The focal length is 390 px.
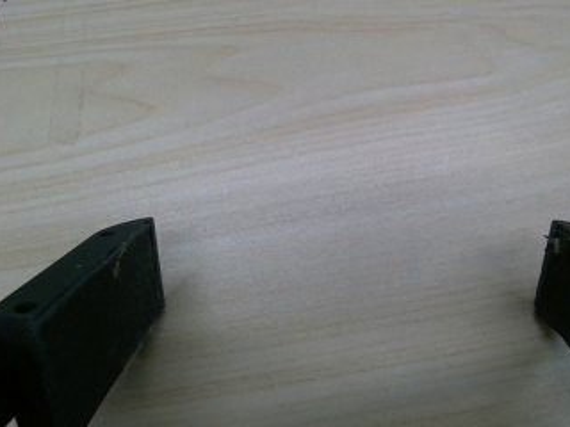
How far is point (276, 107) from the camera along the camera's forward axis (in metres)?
0.13

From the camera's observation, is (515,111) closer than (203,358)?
No

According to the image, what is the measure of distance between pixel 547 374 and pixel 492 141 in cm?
6.7

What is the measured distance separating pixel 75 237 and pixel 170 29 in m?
0.08

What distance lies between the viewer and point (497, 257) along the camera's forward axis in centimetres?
9.8

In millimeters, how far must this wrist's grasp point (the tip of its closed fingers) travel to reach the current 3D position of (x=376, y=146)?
30

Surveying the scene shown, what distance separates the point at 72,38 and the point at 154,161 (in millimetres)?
67

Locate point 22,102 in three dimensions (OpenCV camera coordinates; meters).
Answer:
(-0.087, -0.037, 0.135)

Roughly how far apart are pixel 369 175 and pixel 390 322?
4.3 centimetres

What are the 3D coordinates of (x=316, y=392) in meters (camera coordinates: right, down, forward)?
(0.007, 0.042, 0.089)

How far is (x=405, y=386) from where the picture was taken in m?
0.09

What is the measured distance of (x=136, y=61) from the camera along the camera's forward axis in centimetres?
14.0

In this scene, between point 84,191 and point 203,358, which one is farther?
point 84,191

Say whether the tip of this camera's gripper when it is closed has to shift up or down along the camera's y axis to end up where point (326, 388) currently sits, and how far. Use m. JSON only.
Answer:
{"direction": "down", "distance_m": 0.033}

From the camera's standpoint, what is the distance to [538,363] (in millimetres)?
87

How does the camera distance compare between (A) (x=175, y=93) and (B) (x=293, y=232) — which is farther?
(A) (x=175, y=93)

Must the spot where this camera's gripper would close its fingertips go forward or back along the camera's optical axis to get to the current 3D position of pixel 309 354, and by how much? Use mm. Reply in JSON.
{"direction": "back", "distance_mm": 20}

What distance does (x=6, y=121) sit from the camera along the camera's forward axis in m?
0.13

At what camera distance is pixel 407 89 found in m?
0.12

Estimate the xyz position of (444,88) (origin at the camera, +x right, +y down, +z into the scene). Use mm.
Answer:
(53, -42, 125)

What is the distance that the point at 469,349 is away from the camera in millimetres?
89

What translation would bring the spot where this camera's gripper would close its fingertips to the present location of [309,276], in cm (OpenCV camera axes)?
(-1.2, 0.9, -1.2)

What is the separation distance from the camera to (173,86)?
133 millimetres

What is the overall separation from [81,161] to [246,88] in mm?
57

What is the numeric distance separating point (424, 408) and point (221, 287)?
0.06 m
